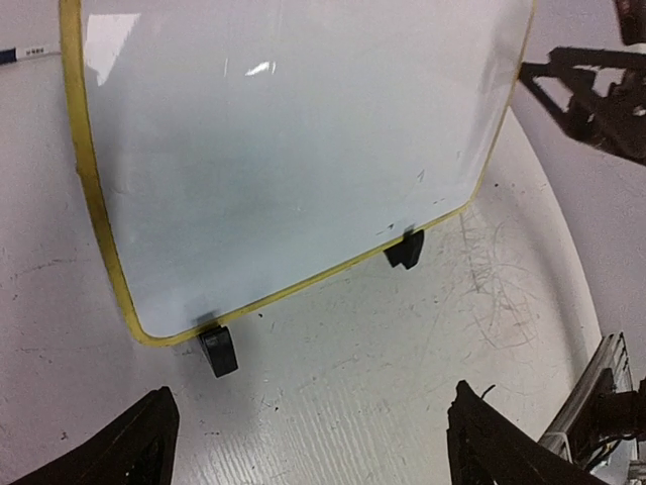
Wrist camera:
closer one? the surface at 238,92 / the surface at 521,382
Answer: The surface at 238,92
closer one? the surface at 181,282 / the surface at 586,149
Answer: The surface at 181,282
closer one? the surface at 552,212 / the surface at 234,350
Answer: The surface at 234,350
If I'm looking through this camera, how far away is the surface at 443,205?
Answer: 10.3 in
